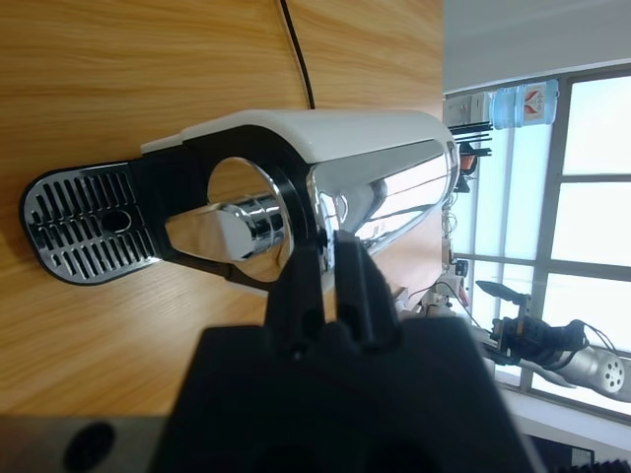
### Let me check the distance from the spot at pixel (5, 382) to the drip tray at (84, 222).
12.9 cm

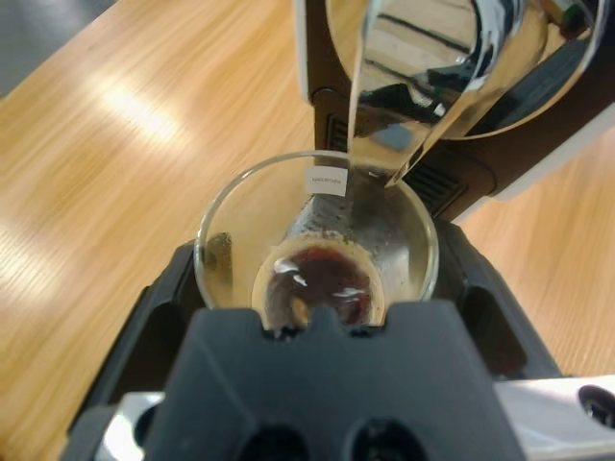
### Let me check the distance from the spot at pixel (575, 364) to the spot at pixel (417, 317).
24.3 cm

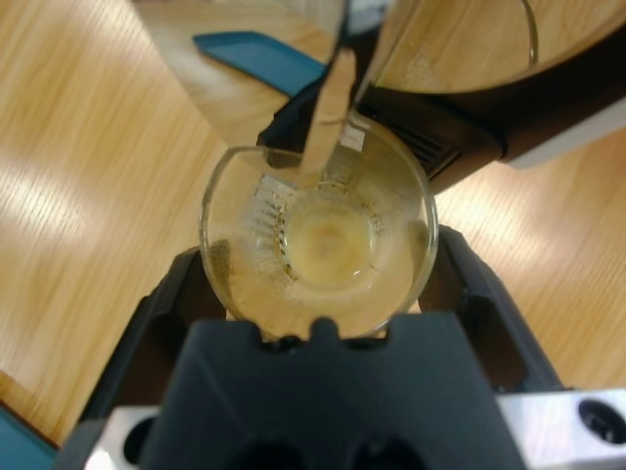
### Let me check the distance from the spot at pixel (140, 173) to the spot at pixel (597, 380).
33.5 cm

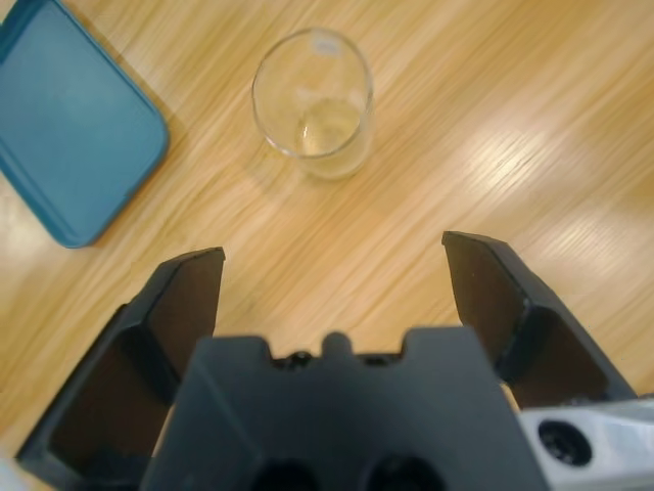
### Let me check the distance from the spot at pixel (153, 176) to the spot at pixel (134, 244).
7.0 cm

